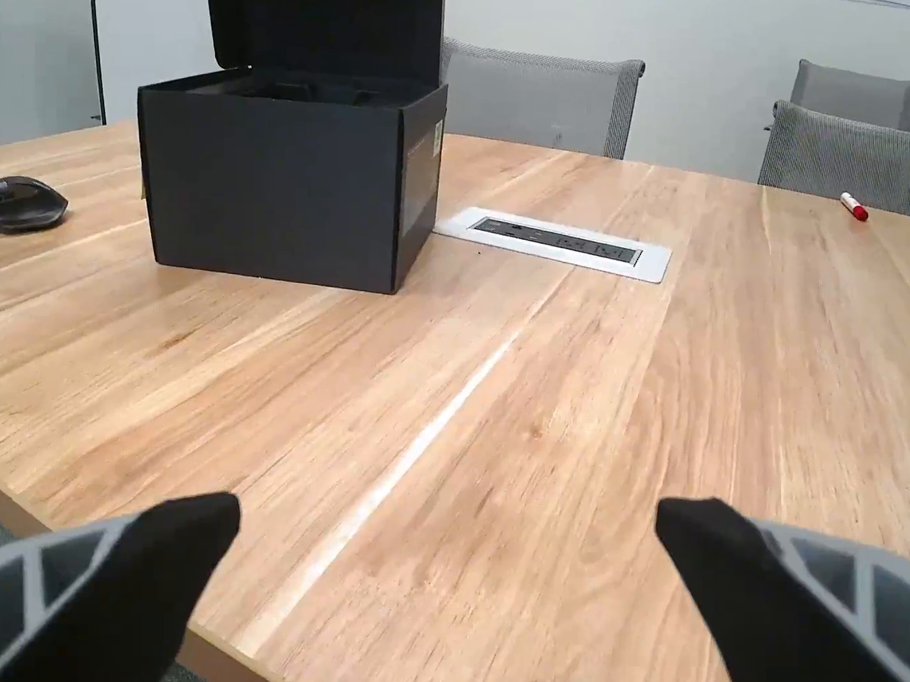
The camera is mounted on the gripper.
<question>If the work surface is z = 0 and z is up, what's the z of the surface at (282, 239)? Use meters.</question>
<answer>Approximately 0.039 m.</answer>
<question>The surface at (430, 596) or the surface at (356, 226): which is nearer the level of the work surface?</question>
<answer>The surface at (430, 596).</answer>
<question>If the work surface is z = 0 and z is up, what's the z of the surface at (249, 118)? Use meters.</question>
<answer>Approximately 0.137 m.</answer>
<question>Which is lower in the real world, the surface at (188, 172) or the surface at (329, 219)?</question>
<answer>The surface at (329, 219).</answer>
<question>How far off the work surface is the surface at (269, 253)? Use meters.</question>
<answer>Approximately 0.026 m.</answer>
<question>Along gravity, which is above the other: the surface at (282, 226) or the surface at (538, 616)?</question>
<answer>The surface at (282, 226).</answer>
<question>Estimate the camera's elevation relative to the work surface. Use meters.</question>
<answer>Approximately 0.227 m.</answer>
